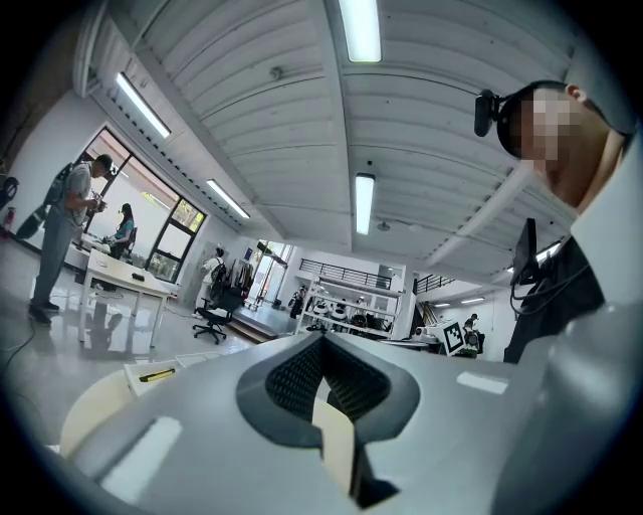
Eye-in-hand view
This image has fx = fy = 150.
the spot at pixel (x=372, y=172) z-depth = 168.3 cm.
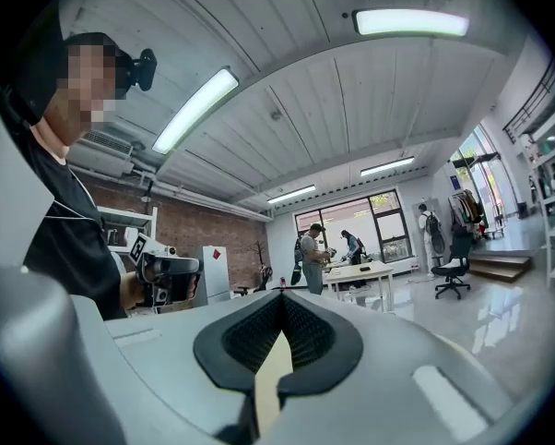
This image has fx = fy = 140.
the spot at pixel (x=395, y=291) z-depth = 220.2 cm.
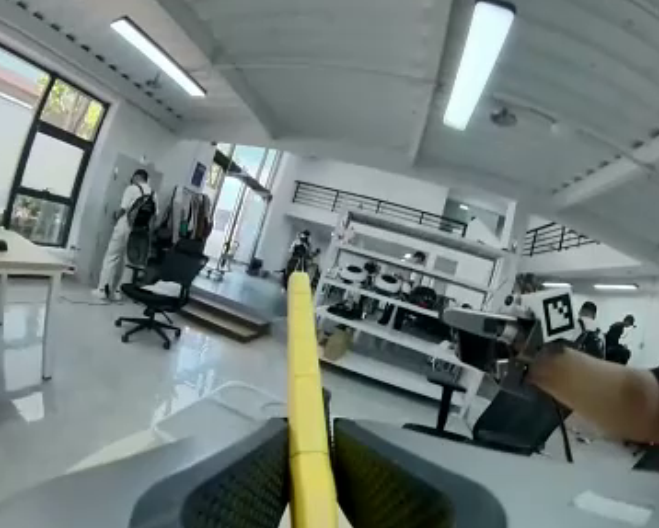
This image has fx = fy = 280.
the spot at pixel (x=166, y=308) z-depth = 225.8 cm.
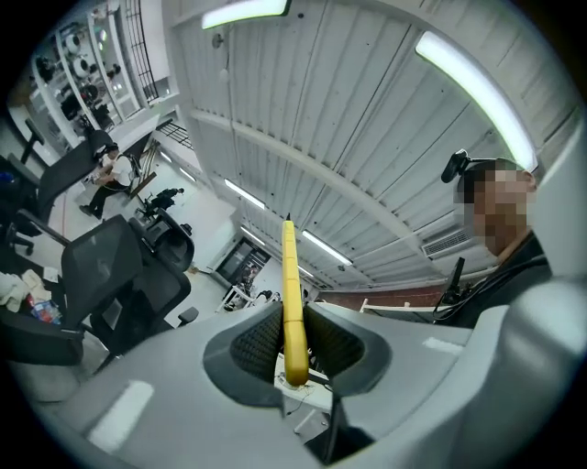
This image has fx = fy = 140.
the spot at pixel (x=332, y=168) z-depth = 175.6 cm.
